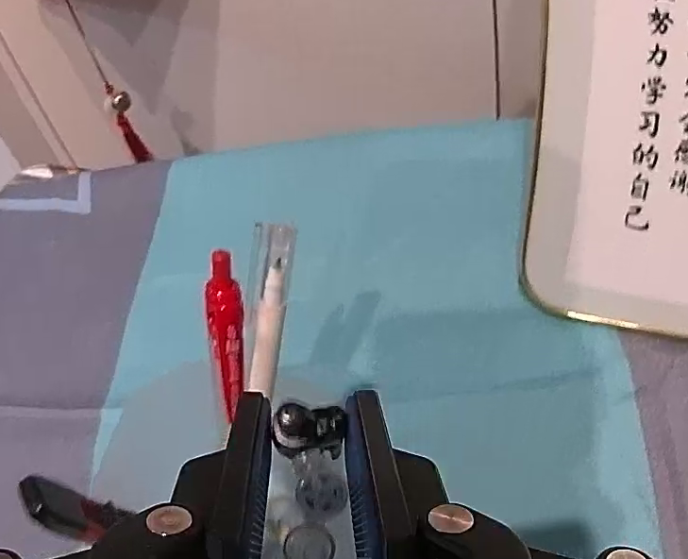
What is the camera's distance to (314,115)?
1.963ft

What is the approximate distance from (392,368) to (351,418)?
148 mm

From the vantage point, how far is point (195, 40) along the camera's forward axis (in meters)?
0.53

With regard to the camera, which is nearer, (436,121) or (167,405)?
(167,405)

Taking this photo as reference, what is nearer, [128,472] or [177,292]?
[128,472]

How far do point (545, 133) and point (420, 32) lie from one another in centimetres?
33.2

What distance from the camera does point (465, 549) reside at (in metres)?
0.07

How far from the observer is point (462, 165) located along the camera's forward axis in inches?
13.07

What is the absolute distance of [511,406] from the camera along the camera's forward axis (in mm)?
238

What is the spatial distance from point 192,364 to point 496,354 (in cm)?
14.6

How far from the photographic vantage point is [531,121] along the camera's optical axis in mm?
347

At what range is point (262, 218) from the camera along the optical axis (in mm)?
334

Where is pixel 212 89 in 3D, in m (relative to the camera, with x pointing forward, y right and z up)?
(0.577, -0.137, 0.200)

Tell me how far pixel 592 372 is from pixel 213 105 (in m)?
0.49

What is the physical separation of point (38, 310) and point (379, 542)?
0.31 m

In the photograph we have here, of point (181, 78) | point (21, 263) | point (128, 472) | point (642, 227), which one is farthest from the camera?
point (181, 78)

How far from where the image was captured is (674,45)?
186 millimetres

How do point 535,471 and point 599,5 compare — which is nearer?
point 599,5

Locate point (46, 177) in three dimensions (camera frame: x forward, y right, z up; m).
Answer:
(0.406, -0.231, 0.078)

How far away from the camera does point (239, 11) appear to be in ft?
1.65

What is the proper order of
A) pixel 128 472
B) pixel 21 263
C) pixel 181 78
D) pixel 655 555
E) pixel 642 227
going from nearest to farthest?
pixel 655 555
pixel 642 227
pixel 128 472
pixel 21 263
pixel 181 78

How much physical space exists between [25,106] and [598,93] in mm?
626

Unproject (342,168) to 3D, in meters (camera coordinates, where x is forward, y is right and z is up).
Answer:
(0.348, -0.001, 0.067)
